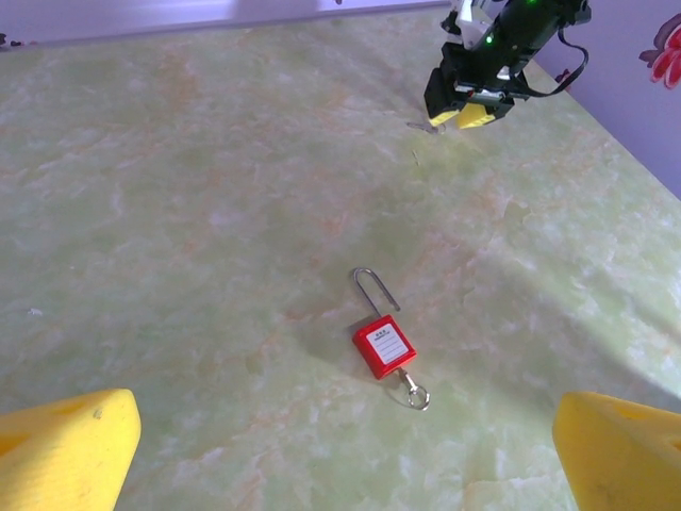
Depth comparison between the spot at pixel (392,346) and the spot at pixel (27,85): which is farther? Tell me briefly.
The spot at pixel (27,85) is the more distant one.
is the silver shackle at (358,278) further away than 60 centimetres from cam
no
please estimate depth for the spot at pixel (629,50)
No need to be exact. Tell me briefly.
It's 64 centimetres away.
